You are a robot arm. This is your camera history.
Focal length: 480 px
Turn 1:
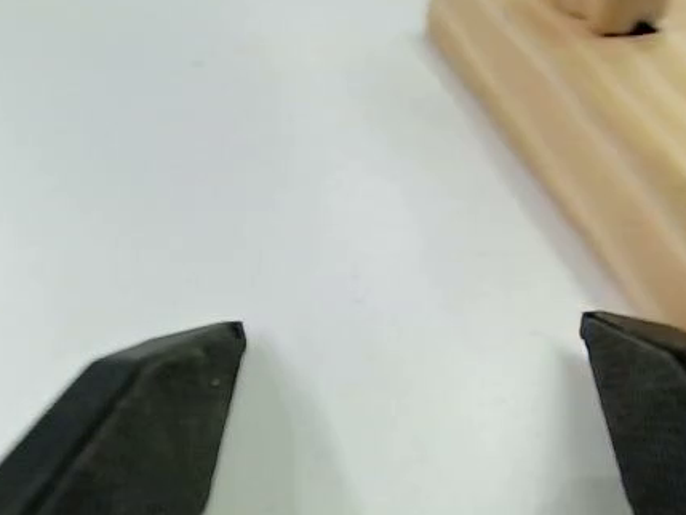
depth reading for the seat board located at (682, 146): 4.3 in
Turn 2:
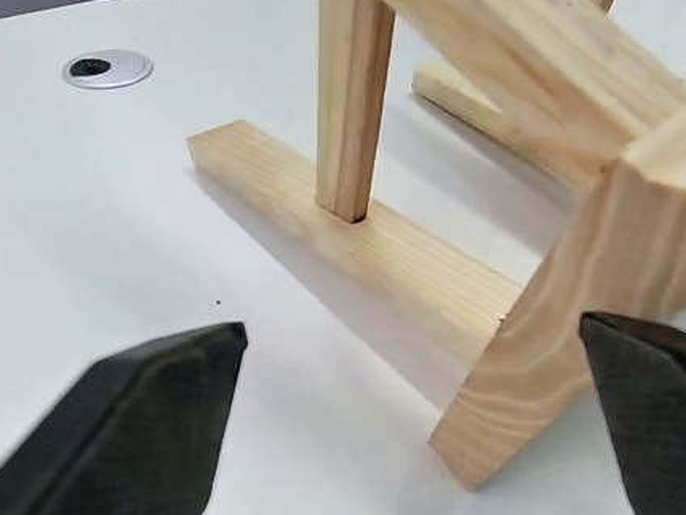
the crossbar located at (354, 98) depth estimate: 8.4 in
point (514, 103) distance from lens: 5.2 in
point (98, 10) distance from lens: 18.1 in
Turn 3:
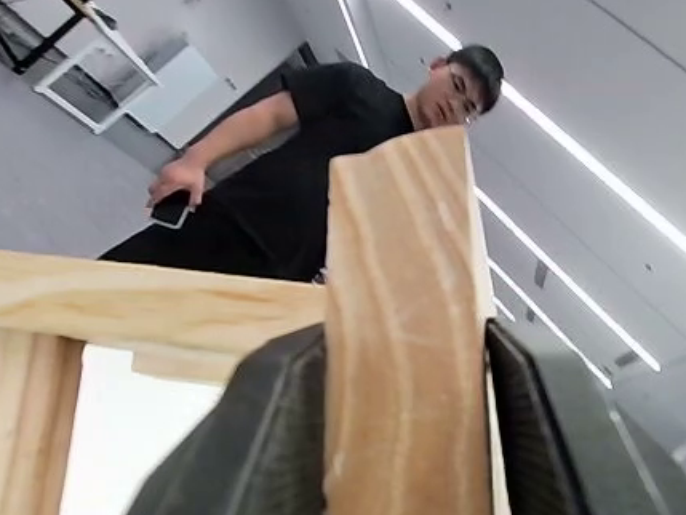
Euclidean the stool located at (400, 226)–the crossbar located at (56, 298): 4.2 in
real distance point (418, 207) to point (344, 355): 1.4 in
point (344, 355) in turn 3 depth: 3.5 in
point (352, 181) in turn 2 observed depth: 9.5 in
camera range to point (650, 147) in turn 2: 3.3 in
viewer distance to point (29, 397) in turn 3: 5.9 in
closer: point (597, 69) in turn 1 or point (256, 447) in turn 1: point (256, 447) in turn 1
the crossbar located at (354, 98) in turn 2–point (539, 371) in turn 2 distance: 5.7 in
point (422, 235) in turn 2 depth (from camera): 9.9 in
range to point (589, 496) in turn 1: 3.3 in
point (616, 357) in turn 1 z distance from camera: 3.0 in
